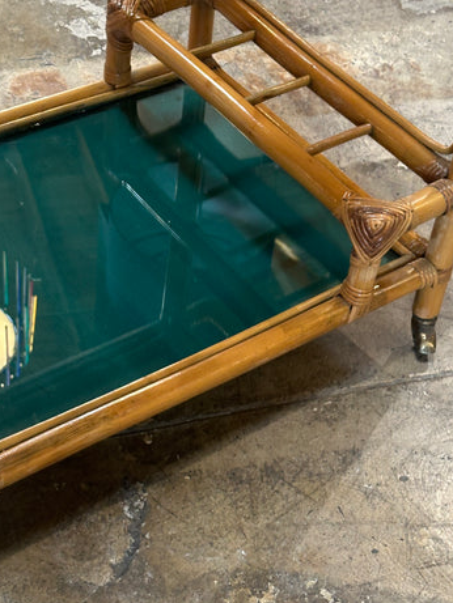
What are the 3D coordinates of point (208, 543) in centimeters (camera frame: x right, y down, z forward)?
(-2, 33, 138)

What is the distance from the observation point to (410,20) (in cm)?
242

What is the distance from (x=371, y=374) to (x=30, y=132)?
0.70m

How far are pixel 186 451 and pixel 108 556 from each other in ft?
0.67

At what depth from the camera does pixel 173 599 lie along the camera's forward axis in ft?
4.31

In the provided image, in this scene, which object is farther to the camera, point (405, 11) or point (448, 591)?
point (405, 11)

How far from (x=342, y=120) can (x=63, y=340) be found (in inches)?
36.5

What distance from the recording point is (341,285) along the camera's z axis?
148cm

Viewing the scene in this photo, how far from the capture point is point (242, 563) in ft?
4.46

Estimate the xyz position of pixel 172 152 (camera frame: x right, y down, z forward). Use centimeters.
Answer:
(-9, -26, 177)

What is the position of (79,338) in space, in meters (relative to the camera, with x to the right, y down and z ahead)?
(-0.21, 0.05, 1.45)

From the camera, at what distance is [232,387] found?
1.58 meters

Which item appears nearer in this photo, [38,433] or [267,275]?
[38,433]

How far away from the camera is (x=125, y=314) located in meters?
1.49

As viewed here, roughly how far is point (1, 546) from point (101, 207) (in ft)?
1.88

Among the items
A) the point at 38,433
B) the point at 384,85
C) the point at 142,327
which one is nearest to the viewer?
the point at 38,433

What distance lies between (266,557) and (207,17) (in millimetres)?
988

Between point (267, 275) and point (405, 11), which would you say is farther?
point (405, 11)

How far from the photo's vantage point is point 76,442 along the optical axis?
49.5 inches

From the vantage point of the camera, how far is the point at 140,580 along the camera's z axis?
1.33 m

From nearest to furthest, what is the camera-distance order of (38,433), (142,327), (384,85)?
(38,433)
(142,327)
(384,85)

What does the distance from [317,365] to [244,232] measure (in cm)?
25

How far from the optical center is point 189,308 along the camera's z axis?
152 centimetres
